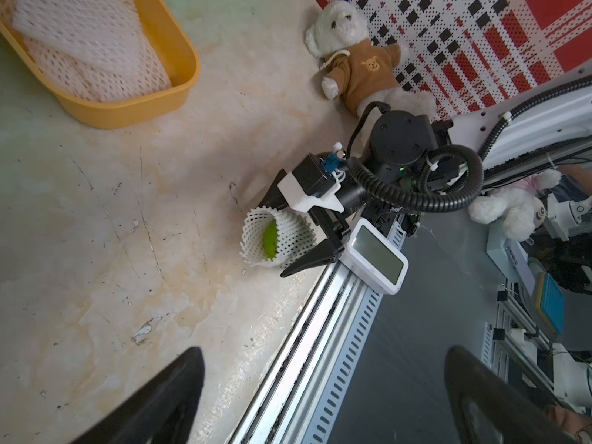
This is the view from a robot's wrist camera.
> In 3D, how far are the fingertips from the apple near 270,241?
9.6 in.
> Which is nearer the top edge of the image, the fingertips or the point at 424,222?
The point at 424,222.
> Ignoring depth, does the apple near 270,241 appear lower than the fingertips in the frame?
No.
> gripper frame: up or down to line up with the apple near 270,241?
Down.
